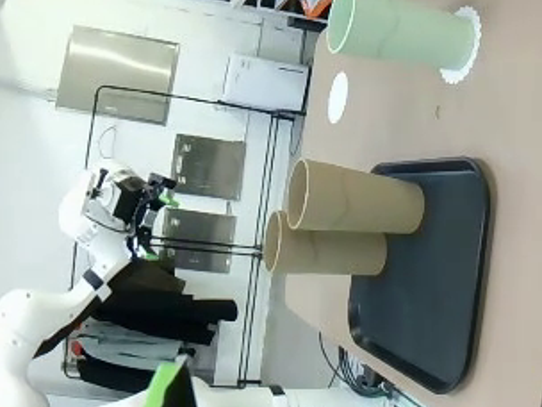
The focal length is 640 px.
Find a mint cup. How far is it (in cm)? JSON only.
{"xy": [373, 24], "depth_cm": 67.6}
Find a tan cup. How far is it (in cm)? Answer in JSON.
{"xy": [328, 195], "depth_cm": 74.0}
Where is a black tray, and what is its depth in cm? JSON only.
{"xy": [412, 315], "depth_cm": 78.6}
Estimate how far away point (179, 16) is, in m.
4.523
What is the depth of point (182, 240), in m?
4.547
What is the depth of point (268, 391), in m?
1.150
